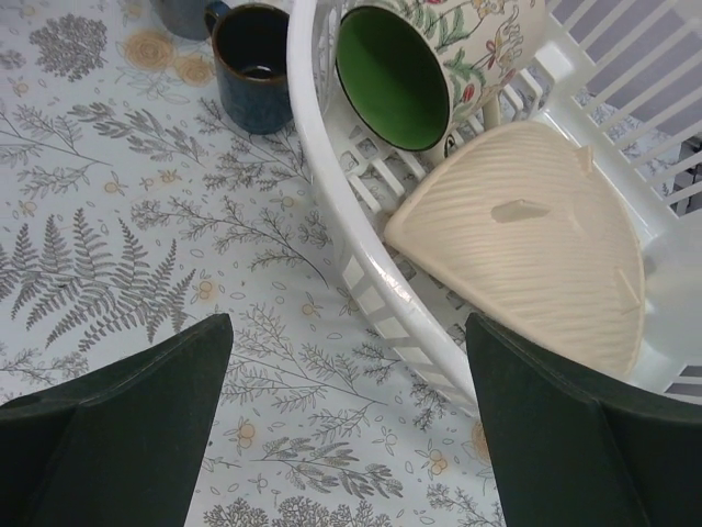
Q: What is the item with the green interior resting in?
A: It is resting in the white slatted plastic basket.
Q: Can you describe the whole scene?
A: A white slatted plastic basket sits on a surface covered with a plant-patterned cloth, holding a cream ribbed piece and a floral item that is green inside. A dark blue mug stands outside the basket, with part of another item beside it. Two dark gripper fingers reach in from the bottom of the view.
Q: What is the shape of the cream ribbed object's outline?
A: Roughly a half circle or fan
Q: What depth would a depth sensor at the camera report for pixel column 382, row 388?
A: 331 mm.
Q: Measure the straight-line distance from pixel column 461, row 206 to the cream ribbed lid @ column 527, row 253.
A: 52 mm.
Q: camera to pixel column 417, row 250 distance pls
A: 288 mm.
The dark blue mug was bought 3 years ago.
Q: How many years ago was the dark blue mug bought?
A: 3 years ago
